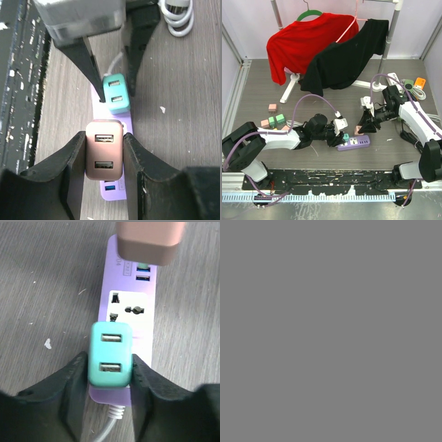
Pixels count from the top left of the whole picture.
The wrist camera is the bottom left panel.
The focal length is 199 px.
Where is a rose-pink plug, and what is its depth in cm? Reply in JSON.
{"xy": [150, 240], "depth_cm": 7.8}
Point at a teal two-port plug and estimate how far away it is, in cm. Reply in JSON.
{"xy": [111, 354], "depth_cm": 11.8}
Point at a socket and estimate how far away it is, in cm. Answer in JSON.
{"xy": [130, 309], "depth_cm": 17.9}
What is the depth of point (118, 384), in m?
0.116
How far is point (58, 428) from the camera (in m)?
0.068
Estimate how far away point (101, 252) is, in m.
0.221
